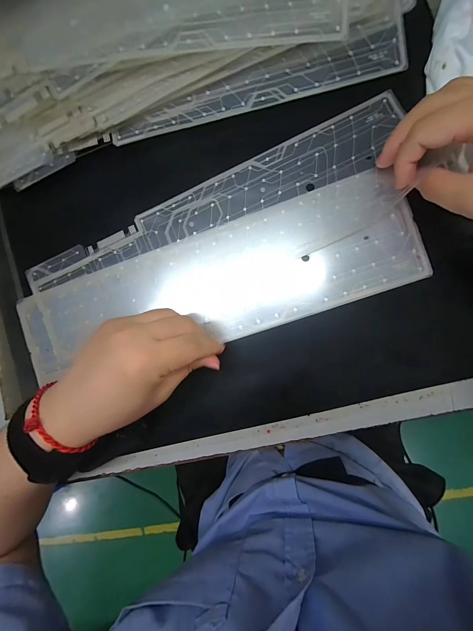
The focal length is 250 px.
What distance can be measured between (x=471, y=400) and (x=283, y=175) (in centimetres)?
27.5

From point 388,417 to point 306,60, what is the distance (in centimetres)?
33.7

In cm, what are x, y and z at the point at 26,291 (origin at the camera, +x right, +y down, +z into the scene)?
(-23.9, -2.7, 28.9)

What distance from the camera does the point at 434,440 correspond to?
1.082m

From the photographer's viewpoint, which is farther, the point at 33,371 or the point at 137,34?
the point at 33,371

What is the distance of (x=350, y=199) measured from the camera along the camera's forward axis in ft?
0.790

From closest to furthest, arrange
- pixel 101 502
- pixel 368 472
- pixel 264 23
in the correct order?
pixel 264 23, pixel 368 472, pixel 101 502

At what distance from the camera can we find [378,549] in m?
0.231

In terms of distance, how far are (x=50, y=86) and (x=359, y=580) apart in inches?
19.66

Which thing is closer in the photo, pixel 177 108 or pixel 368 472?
pixel 177 108

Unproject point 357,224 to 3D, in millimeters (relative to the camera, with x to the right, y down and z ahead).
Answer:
(115, -86, 241)

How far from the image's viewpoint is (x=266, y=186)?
253 mm

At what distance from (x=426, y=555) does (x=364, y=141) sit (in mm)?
371

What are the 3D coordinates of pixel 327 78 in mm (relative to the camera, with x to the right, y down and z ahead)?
(82, -214, 229)

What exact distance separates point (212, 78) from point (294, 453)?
485 millimetres

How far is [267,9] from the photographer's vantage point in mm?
199

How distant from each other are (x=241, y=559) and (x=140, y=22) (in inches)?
18.48

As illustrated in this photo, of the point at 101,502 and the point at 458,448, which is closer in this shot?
the point at 458,448

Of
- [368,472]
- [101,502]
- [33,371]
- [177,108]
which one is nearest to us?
[177,108]

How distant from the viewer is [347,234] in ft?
0.797

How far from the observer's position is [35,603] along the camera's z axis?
20.3 centimetres

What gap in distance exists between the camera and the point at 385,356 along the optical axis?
9.68 inches

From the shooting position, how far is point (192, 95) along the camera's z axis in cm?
24.3
